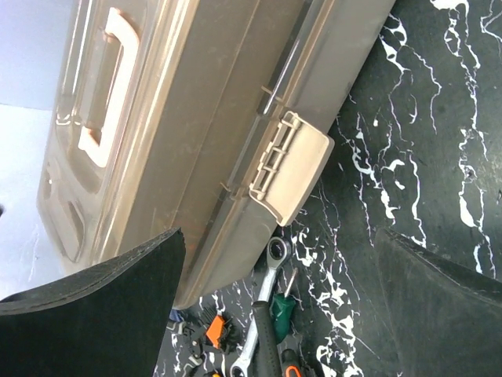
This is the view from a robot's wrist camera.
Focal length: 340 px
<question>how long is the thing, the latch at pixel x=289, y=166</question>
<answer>3.4 inches</answer>
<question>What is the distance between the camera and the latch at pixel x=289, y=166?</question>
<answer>11.8 inches</answer>
